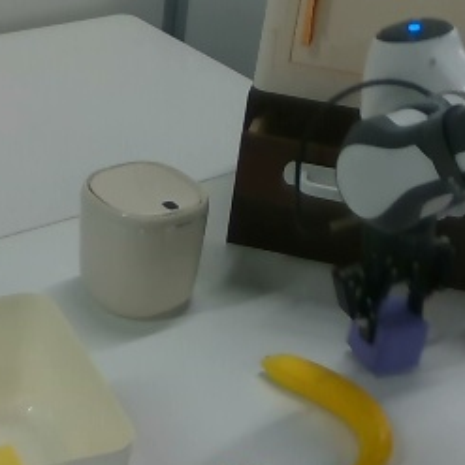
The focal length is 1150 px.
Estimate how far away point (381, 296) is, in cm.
119.2
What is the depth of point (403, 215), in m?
0.96
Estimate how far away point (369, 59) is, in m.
1.05
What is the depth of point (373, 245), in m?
1.16
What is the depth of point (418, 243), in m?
1.14
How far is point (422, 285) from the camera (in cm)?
120.8
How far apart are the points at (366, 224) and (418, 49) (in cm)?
20.6
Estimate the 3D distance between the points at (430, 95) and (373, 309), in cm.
26.5
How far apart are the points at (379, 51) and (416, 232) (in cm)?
19.5
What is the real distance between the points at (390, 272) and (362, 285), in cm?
4.8
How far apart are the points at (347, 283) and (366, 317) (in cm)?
6.3
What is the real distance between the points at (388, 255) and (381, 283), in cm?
4.7
